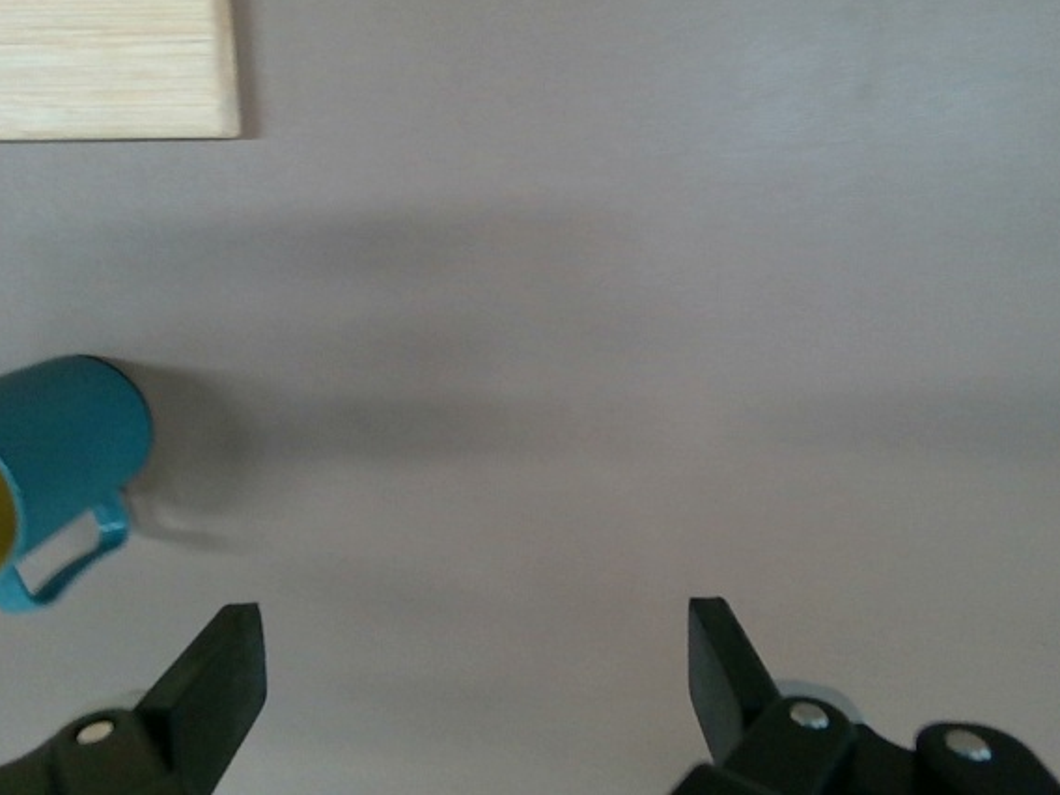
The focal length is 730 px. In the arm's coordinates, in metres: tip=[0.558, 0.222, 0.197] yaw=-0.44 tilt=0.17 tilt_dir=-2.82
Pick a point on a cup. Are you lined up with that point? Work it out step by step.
Cup: pixel (32, 448)
Spot straight below the gripper: (547, 384)
Gap right in the picture ~ -0.207 m
Gap up in the picture ~ -0.011 m
Picture right, in the arm's axes = (cos(yaw), sin(yaw)) = (cos(-0.44), sin(-0.44)) = (0.905, -0.426)
Picture up, in the arm's axes = (-sin(yaw), cos(yaw)) = (0.426, 0.905)
Move = gap right * picture right + gap up * picture up = -0.207 * (0.905, -0.426) + (-0.011) * (0.426, 0.905) = (-0.192, 0.078) m
New position = tip + move = (0.558, 0.222) + (-0.192, 0.078) = (0.366, 0.300) m
Distance to move = sqrt((-0.192)**2 + 0.078**2) = 0.207 m
Lined up (within 0.02 m)? 0.207 >= 0.02, so no
